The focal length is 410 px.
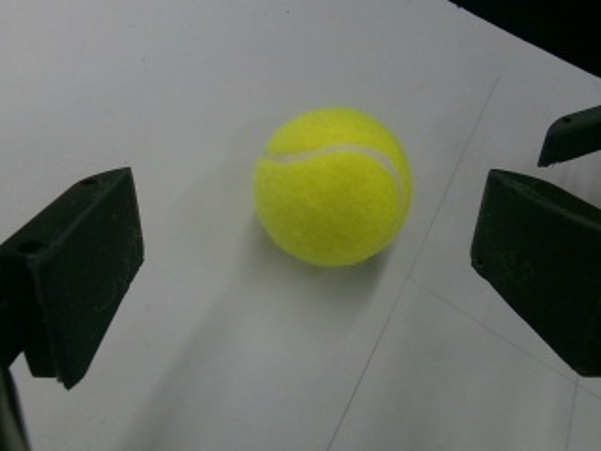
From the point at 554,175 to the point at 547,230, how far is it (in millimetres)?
219

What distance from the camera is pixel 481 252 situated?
0.096 metres

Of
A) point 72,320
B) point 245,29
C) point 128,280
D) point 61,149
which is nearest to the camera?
point 72,320

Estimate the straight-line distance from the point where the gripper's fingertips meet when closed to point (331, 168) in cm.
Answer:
4.4

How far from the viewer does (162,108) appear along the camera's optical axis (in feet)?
0.719

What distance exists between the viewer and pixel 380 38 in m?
0.296

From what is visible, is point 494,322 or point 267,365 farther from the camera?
point 494,322

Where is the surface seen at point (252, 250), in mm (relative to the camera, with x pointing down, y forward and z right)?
(12, 192, -23)

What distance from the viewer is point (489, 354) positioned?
0.196 m

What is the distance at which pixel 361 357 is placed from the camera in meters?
0.180

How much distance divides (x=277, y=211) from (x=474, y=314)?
0.381ft

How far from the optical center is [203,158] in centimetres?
21.0

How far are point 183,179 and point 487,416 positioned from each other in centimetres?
17.7

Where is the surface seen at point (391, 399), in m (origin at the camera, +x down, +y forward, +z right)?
(0.074, 0.174, 0.038)

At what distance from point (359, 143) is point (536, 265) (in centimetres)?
8.2

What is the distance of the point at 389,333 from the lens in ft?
0.618

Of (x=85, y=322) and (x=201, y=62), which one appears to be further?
(x=201, y=62)

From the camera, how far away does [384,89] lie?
26.9 centimetres

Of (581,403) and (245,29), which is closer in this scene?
(581,403)

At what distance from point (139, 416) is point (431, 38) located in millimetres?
310

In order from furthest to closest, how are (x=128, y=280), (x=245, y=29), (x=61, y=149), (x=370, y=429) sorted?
(x=245, y=29)
(x=61, y=149)
(x=370, y=429)
(x=128, y=280)

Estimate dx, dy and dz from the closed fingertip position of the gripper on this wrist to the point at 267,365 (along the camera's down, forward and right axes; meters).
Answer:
(0.063, 0.061, -0.013)

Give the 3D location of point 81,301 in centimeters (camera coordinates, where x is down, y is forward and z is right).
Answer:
(1.4, 7.4, -4.1)

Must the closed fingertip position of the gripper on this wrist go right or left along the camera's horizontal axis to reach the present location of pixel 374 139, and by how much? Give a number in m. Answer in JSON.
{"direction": "right", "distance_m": 0.028}

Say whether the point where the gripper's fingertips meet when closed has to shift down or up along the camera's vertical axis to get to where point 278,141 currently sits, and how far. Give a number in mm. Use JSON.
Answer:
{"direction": "up", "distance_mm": 28}

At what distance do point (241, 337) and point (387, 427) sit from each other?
0.071m

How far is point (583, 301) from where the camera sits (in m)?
0.073
